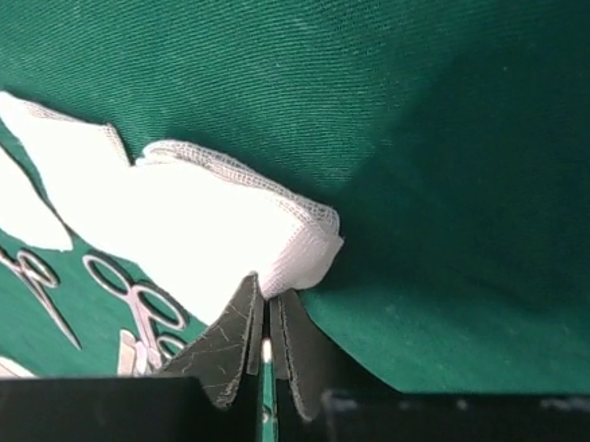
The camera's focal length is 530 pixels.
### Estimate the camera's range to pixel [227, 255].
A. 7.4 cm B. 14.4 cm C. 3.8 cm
B.

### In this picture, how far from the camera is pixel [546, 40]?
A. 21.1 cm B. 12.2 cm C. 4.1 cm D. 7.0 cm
D.

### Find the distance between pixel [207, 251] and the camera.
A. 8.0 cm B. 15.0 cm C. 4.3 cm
B.

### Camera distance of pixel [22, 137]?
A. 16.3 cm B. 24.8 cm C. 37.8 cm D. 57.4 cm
A.

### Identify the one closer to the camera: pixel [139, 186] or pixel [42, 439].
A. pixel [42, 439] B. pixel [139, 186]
A.

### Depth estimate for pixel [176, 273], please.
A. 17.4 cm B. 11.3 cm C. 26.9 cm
A.

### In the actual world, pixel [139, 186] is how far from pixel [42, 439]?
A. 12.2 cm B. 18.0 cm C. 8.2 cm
A.

